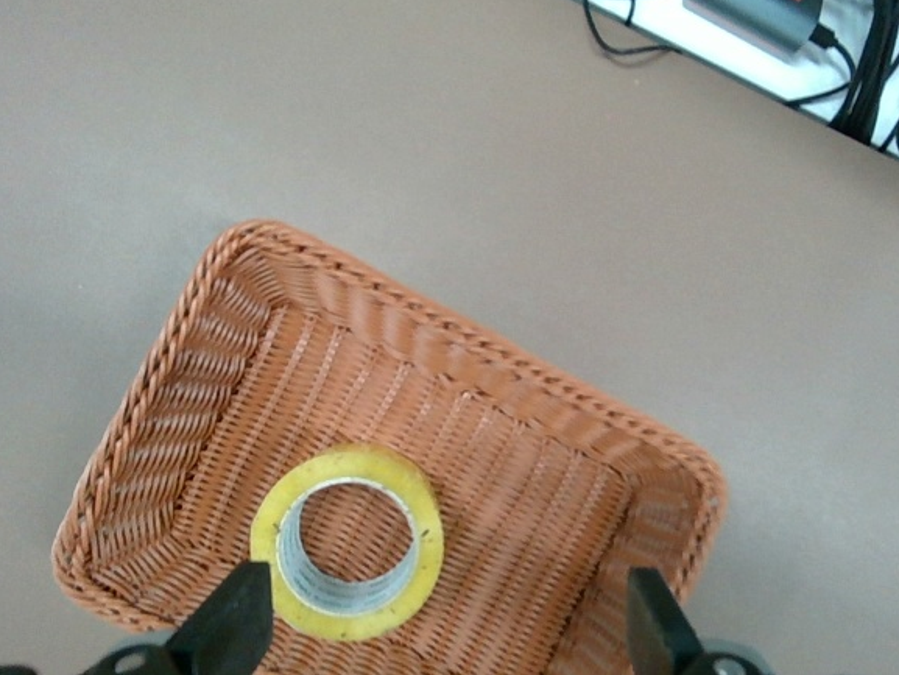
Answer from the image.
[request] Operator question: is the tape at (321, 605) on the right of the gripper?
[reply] No.
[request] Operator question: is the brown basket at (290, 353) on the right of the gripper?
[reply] No.
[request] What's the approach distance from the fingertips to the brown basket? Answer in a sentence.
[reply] The gripper's remaining advance to be level with the brown basket is 9.5 in.
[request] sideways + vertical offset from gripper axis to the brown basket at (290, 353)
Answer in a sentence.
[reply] To center the brown basket at (290, 353) on the tool axis, the gripper moves 4.8 in to the left and 2.1 in up.
